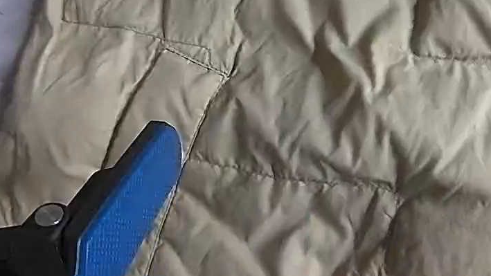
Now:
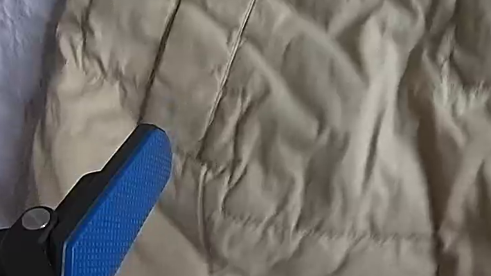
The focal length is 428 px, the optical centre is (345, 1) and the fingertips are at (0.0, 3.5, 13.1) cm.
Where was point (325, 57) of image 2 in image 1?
[242, 274]
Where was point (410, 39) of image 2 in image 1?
[336, 256]
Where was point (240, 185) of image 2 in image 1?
out of view
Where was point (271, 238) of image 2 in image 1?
out of view
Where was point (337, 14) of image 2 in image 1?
[258, 227]
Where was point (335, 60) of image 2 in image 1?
out of view
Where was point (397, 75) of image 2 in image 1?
out of view
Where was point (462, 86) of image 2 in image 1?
out of view
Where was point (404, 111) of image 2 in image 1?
out of view
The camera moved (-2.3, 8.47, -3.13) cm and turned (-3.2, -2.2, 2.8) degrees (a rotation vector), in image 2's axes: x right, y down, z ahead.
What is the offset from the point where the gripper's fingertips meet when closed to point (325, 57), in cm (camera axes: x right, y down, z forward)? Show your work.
Match in image 1: (242, 274)
Lens distortion: too large to triangulate
Depth ≈ 18.9 cm
Right of the camera = (x − centre x) × depth / focal length = (325 − 345) × 18.9 / 428 = -0.9 cm
Down from the camera = (y − centre y) × depth / focal length = (57 − 1) × 18.9 / 428 = 2.5 cm
From the fingertips = (right, down, depth) − fingertips = (-0.9, 2.5, 18.9) − (0.0, 3.5, 13.1) = (-0.9, -1.0, 5.8) cm
Between the fingers? no
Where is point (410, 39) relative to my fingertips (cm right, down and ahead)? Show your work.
Match in image 1: (336, 256)
Lens distortion: too large to triangulate
Depth ≈ 19.5 cm
Right of the camera = (x − centre x) × depth / focal length = (410 − 345) × 19.5 / 428 = 3.0 cm
Down from the camera = (y − centre y) × depth / focal length = (39 − 1) × 19.5 / 428 = 1.7 cm
From the fingertips = (right, down, depth) − fingertips = (3.0, 1.7, 19.5) − (0.0, 3.5, 13.1) = (3.0, -1.8, 6.4) cm
Between the fingers? no
